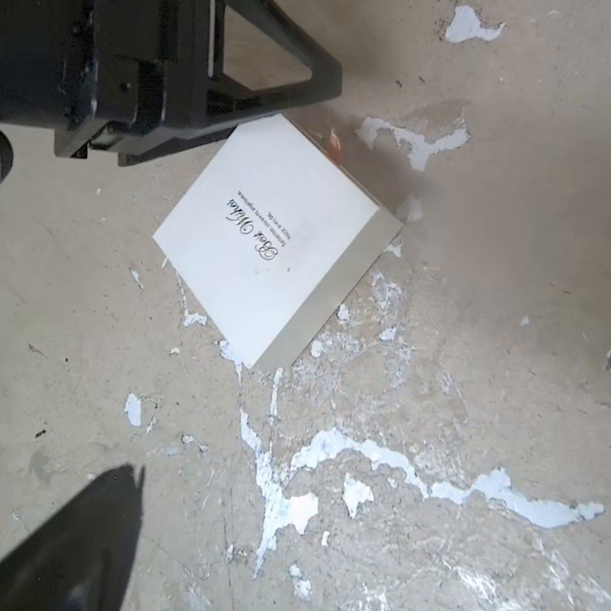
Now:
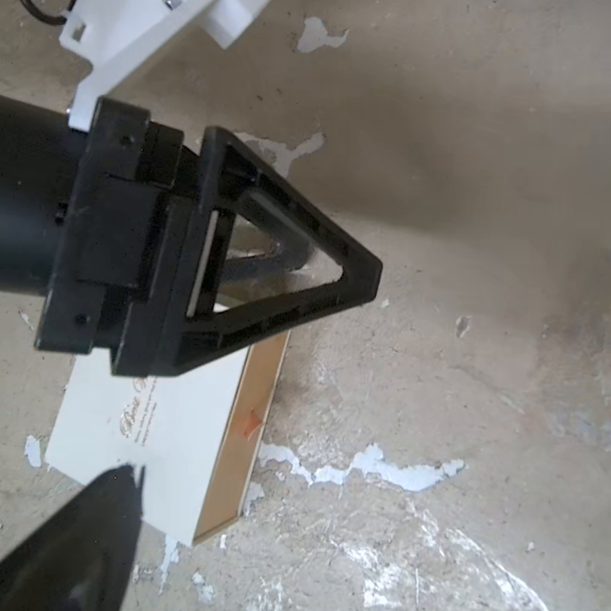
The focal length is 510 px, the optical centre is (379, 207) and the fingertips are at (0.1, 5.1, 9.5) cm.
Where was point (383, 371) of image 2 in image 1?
[516, 392]
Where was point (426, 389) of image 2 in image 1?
[566, 421]
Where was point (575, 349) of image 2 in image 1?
out of view
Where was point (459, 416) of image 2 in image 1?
[603, 456]
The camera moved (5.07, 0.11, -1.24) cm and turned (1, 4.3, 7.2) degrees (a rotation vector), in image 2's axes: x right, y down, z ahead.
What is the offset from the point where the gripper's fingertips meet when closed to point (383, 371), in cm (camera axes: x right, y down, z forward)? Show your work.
In image 1: (516, 392)
Lens distortion: small
Corrected for the turn = (516, 392) rotated by (-1, -4.3, -7.2) degrees = (499, 382)
Shift in x = 499 - 383 = 116 px
Pixels from centre = 499 - 379 = 120 px
Depth = (focal length × move right - pixels from centre × move ahead) / shift = (510 × 5.07 - 120 × (-1.24)) / 116 = (2585.7 - (-148.8)) / 116 = 2734.5 / 116 = 23.6 cm
Right of the camera ≈ 0.2 cm
Down from the camera ≈ 7.1 cm
From the fingertips = (right, down, depth) - fingertips = (0.2, 7.1, 23.6) - (0.1, 5.1, 9.5) = (0.1, 2.0, 14.1) cm
Between the fingers? no
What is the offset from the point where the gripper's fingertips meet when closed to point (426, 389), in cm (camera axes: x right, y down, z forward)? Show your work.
In image 1: (566, 421)
Lens distortion: small
Corrected for the turn = (566, 421) rotated by (-1, -4.3, -7.2) degrees = (550, 403)
Shift in x = 550 - 426 = 124 px
Pixels from centre = 550 - 379 = 171 px
Depth = (focal length × move right - pixels from centre × move ahead) / shift = (510 × 5.07 - 171 × (-1.24)) / 124 = (2585.7 - (-212.04)) / 124 = 2797.74 / 124 = 22.6 cm
Right of the camera ≈ 2.1 cm
Down from the camera ≈ 7.5 cm
From the fingertips = (right, down, depth) - fingertips = (2.1, 7.5, 22.6) - (0.1, 5.1, 9.5) = (2.0, 2.4, 13.1) cm
Between the fingers? no
